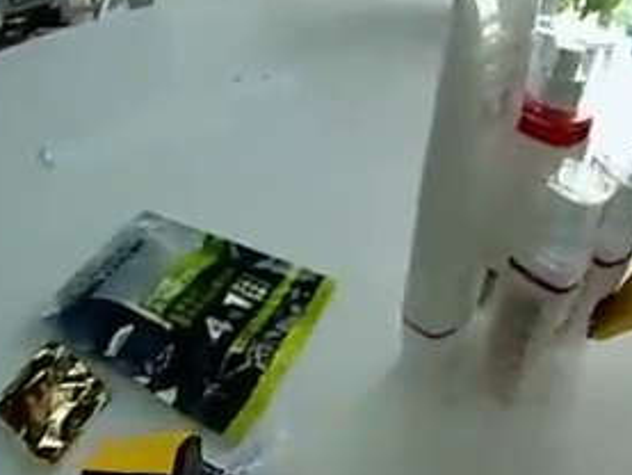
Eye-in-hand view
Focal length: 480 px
### What is the range offset of point (103, 124) behind point (80, 332) (centimeters)? Tell me briefly.
Close to 21.4 centimetres.

### I'm trying to figure out if point (361, 339) or point (247, 247) is closer to the camera. Which? Tell me briefly.
That would be point (361, 339).

### How far into the scene is point (630, 464), counting from the camera (centimeters)? Tell me briefly.
It's about 17.8 centimetres away.

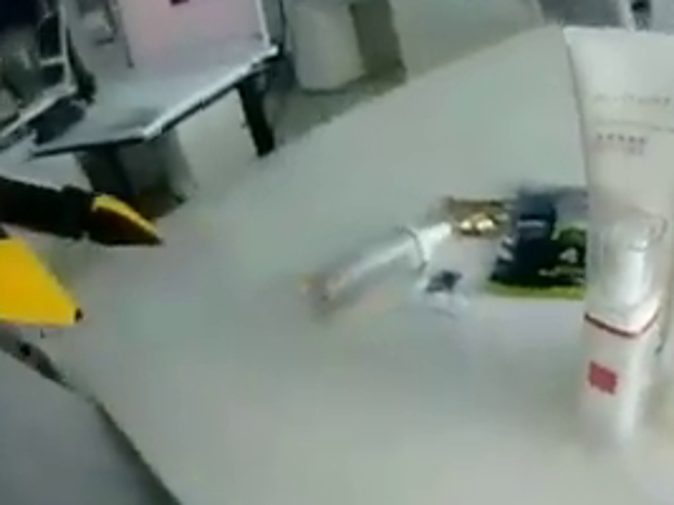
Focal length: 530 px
### What is the range offset of point (488, 36) behind point (374, 104) (centimeters)? Tell me briefly.
Close to 171.6 centimetres.

### I'm trying to figure out if point (422, 488) or point (655, 41) is closer to the camera. Which? Tell me briefly.
That would be point (655, 41).

### How far into the scene is point (87, 412), counting from the camera (centimeters)? Tell me briefly.
It's about 36.9 centimetres away.

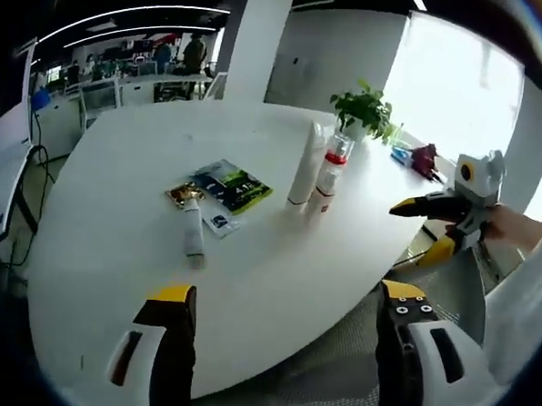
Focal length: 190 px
### What is the range offset of point (122, 181) behind the table seen at (123, 217) (centimeters)? Tell me briefly.
Close to 6.5 centimetres.

### I'm trying to figure out if point (238, 152) or point (312, 44) is closer to the camera. Which? Tell me briefly.
That would be point (238, 152).

### How far into the scene is point (167, 57), counting from the camera (centimeters)? Tell me briefly.
It's about 262.8 centimetres away.

